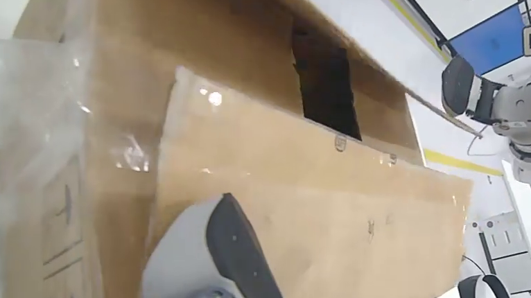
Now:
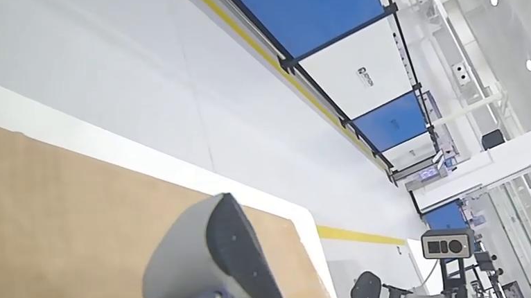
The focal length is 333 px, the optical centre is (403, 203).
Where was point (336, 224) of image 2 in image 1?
[428, 149]
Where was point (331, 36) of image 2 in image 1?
out of view
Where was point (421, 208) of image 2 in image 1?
hidden
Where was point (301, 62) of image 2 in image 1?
out of view
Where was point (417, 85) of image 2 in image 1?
out of view
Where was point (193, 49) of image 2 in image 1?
out of view
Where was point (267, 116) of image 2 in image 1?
[365, 35]
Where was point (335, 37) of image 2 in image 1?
out of view
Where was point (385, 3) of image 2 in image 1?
out of view
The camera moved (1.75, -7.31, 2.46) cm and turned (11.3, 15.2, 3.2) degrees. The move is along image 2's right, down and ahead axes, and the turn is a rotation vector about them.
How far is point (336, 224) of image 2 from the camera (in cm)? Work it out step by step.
Same point in image 1: (428, 149)
Lens distortion: small
Corrected for the turn = (428, 149) rotated by (-11.3, -15.2, -3.2) degrees = (338, 216)
Shift in y = 216 - 224 = -8 px, too small to triangulate
Depth by eye ≈ 273.3 cm
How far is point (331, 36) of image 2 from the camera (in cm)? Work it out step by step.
Same point in image 1: out of view, so can't triangulate
Depth by eye ≈ 289.8 cm
